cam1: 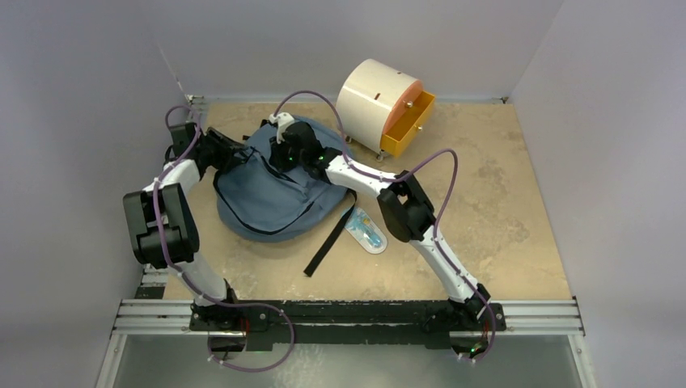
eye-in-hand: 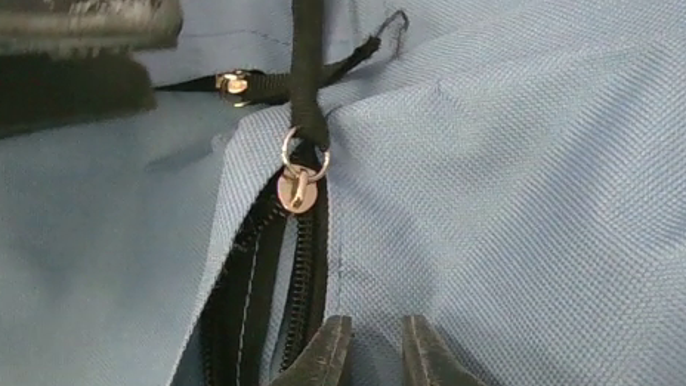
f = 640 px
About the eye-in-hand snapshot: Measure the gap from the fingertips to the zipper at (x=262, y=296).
2.8 cm

